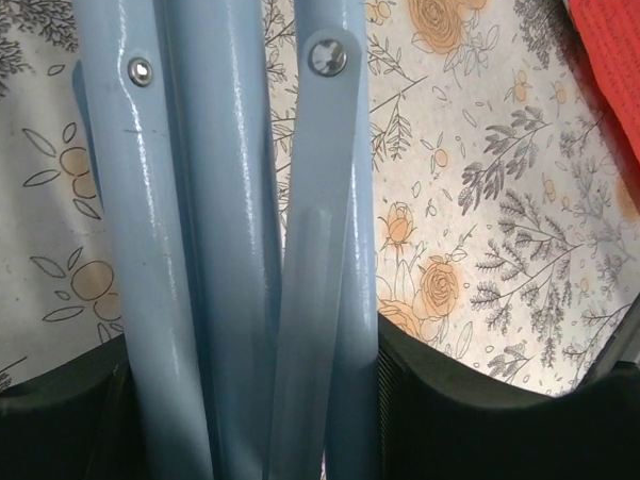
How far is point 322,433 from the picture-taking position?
0.081 m

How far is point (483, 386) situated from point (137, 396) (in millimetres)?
60

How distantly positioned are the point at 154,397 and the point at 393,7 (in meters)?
0.213

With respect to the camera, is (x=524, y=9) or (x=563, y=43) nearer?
(x=524, y=9)

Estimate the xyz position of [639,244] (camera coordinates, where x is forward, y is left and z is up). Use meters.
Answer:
(0.362, -0.236, -0.003)

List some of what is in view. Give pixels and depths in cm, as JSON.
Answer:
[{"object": "glossy blue legs", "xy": [184, 251], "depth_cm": 7.8}]

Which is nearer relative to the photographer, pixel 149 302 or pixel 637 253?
pixel 149 302

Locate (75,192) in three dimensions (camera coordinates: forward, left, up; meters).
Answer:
(0.132, 0.074, 0.015)

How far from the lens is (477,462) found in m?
0.057

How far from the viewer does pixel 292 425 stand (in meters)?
0.079

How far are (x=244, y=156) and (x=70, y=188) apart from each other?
8.3 cm

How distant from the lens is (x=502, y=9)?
281 mm

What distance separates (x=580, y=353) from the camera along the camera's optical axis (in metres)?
0.299

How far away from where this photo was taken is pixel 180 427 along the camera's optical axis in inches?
3.07

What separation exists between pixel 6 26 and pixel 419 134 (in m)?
0.173

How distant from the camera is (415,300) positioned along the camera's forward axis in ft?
0.707

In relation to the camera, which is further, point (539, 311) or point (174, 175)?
point (539, 311)

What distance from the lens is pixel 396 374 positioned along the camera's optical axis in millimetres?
91
